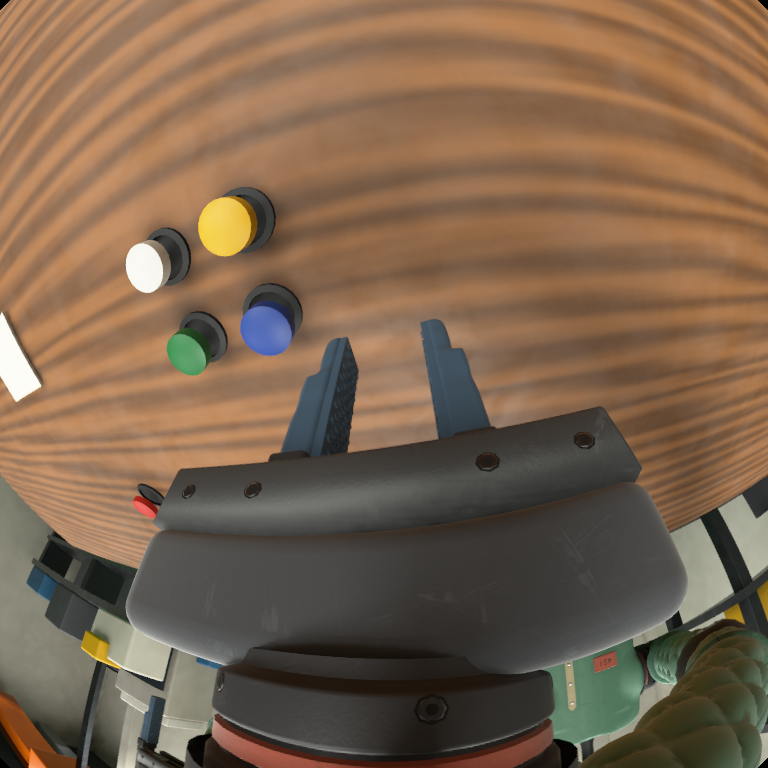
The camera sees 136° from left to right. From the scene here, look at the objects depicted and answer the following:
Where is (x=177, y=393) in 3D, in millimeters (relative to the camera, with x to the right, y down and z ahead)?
(-166, 8, 223)

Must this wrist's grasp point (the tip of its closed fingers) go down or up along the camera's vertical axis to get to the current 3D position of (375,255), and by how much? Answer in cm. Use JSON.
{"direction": "up", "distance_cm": 5.1}

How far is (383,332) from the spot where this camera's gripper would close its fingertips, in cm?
4.1

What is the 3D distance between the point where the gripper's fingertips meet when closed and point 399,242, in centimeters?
5.8

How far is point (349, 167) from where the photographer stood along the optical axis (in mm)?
136

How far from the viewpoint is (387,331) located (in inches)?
7.48

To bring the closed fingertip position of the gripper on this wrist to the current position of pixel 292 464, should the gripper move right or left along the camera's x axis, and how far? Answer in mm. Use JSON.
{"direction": "left", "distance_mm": 23}

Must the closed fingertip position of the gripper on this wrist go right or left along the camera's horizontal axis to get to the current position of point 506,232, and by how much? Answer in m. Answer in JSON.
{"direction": "right", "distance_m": 0.064}

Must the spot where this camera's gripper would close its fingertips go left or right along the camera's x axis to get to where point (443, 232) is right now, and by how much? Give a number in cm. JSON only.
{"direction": "right", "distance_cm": 2.9}

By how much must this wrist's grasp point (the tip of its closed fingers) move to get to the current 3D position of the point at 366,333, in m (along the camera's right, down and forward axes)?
(-0.012, -0.013, 0.039)

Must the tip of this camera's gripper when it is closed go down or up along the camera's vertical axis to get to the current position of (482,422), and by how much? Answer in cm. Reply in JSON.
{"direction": "down", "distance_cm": 2.8}

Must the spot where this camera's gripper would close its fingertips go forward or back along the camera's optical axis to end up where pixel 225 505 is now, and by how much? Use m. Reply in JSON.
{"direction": "back", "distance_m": 0.089}

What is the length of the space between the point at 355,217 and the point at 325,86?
7.5 cm

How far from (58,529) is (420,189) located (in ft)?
4.186

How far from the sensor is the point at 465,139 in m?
0.125

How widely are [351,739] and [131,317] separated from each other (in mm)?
259

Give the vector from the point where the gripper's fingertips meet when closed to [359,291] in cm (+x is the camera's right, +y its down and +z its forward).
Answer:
(-1.6, -3.4, 2.4)

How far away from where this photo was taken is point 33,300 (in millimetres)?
166

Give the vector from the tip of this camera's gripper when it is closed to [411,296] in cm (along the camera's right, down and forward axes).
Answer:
(1.4, -3.2, 2.5)

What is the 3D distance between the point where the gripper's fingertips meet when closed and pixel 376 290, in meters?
0.042
